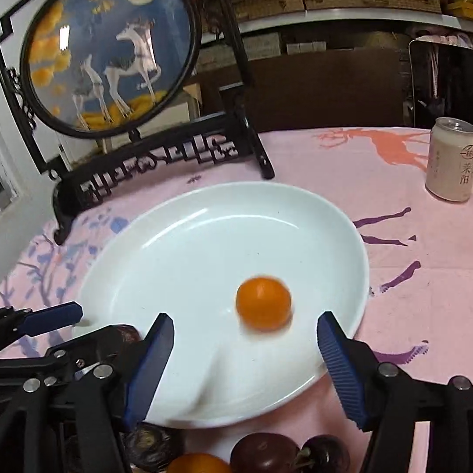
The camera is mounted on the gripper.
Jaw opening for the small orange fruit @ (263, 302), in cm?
3.8 cm
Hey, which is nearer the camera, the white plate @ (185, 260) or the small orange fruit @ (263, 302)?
the small orange fruit
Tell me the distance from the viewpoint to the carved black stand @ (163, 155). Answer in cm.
41.7 cm
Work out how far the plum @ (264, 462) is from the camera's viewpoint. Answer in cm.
10.2 cm
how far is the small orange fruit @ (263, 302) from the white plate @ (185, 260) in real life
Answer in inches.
4.8 in
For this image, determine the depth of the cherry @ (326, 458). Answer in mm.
102 mm
